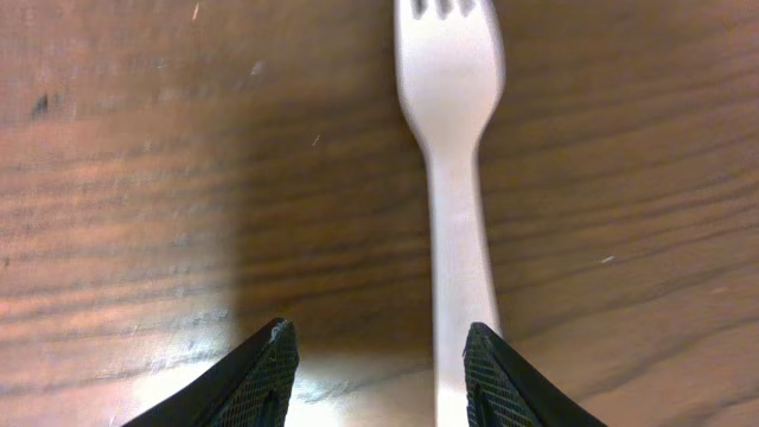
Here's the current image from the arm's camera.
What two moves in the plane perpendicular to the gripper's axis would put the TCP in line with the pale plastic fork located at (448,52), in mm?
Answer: 19 mm to the right, 67 mm up.
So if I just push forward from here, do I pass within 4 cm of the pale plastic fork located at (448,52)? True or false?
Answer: False.
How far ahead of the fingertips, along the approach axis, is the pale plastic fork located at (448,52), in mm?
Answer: 36 mm.
